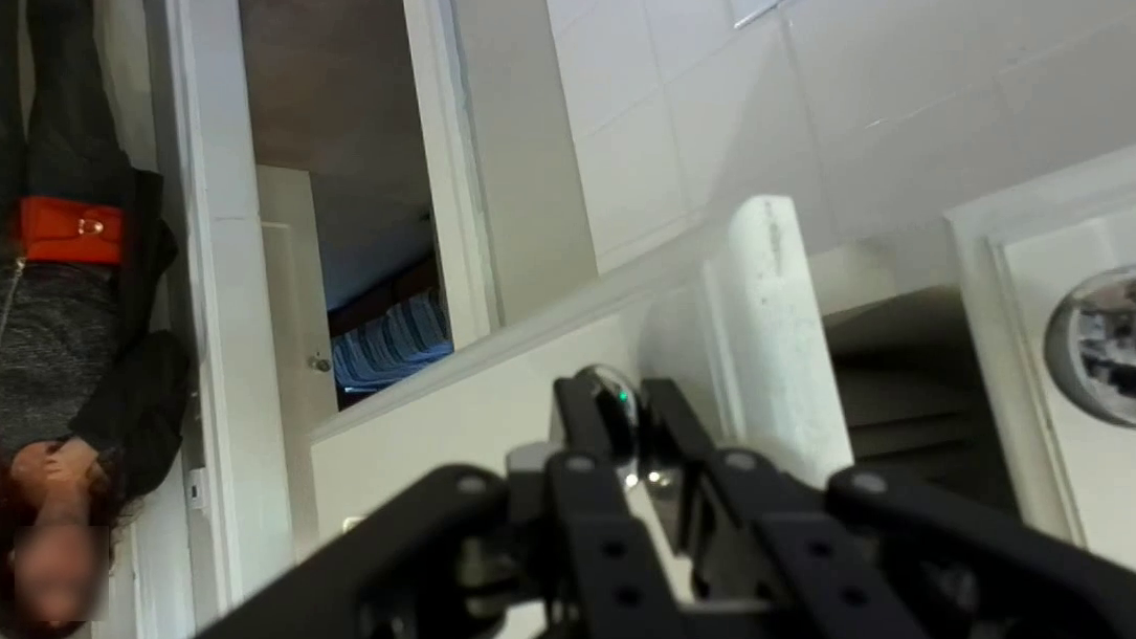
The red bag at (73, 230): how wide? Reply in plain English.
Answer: 0.12 metres
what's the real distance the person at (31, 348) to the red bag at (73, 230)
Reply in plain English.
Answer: I'd say 0.24 metres.
